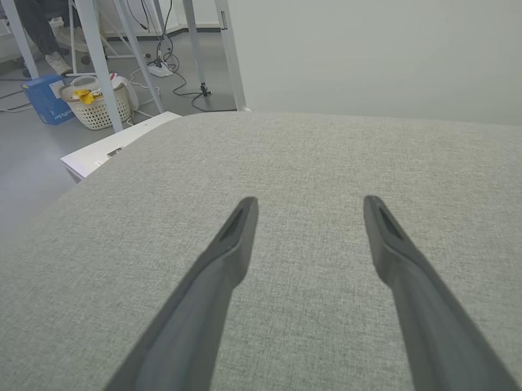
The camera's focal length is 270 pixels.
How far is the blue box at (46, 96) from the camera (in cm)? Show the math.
Real span ≈ 18.8 cm
Opposite edges: (40, 77), (56, 124)
Apparent span = sqrt((56 - 40)^2 + (124 - 77)^2) = 50 px
Depth = focal length * real span / apparent span = 270 * 18.8 / 50 = 101.5 cm
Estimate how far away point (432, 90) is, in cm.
49.3
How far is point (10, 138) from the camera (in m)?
1.039
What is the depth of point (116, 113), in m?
0.852
